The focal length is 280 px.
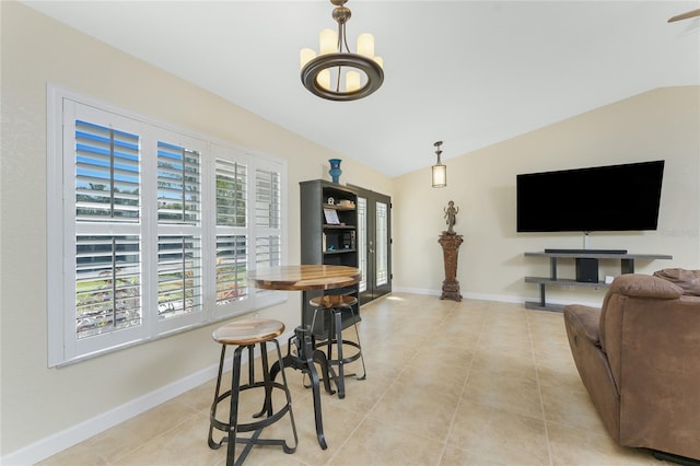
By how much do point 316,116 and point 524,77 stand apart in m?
2.22

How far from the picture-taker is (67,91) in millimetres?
1631

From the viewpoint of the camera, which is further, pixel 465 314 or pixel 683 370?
pixel 465 314

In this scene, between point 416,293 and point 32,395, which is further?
point 416,293

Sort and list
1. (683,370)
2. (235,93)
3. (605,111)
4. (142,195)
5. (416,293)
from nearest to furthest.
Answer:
(683,370)
(142,195)
(235,93)
(605,111)
(416,293)

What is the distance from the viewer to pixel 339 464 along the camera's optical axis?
4.81ft

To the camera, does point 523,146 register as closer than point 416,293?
Yes

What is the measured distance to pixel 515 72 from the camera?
2.83 metres

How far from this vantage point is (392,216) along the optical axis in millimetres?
6043

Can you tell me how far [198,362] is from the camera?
2309mm

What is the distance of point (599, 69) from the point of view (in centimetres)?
307

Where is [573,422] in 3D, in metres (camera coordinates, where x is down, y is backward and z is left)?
(1.20, -1.79, -1.42)

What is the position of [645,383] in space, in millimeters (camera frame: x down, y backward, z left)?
(741, -1387, -1457)

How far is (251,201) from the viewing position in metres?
2.75

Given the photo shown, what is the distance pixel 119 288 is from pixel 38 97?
1149 mm

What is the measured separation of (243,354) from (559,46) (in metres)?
4.03

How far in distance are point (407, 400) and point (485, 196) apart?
408 cm

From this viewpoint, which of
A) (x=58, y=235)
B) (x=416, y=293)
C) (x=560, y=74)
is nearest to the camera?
(x=58, y=235)

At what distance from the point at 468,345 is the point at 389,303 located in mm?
2007

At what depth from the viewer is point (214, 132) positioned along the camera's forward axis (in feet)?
8.05

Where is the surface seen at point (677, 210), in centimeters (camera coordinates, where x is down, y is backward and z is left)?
(-31, -384, -447)

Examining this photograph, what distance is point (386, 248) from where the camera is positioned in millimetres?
5711

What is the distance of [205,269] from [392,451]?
186 cm
